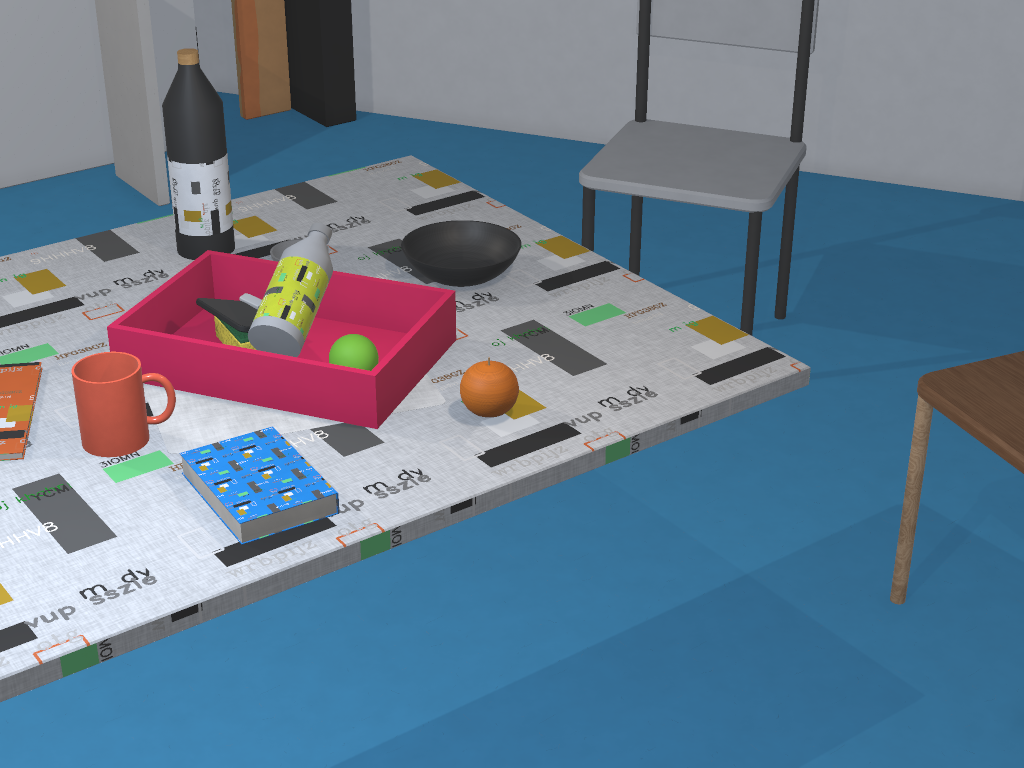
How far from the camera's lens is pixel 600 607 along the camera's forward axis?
298.7 cm

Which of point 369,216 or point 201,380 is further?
point 369,216

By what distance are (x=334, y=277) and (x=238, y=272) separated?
5.98 inches

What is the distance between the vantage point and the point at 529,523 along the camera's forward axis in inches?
127.18

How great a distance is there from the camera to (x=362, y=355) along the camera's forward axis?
6.854ft

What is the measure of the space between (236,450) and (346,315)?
1.315ft

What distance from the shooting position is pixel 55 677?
164.0cm

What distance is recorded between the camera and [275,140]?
5136 mm

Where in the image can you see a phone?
[230,312]

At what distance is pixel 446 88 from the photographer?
17.156ft

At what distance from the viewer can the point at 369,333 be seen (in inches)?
88.69

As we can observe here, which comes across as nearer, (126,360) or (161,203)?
(126,360)

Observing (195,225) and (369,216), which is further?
(369,216)

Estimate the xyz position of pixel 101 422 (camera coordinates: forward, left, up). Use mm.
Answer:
(1945, 489, -46)

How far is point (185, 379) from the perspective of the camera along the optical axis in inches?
82.74

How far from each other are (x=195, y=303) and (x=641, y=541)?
1199 mm

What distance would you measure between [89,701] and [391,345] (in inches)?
37.89

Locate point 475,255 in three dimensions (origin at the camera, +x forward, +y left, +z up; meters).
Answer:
(2.468, 0.055, 0.194)
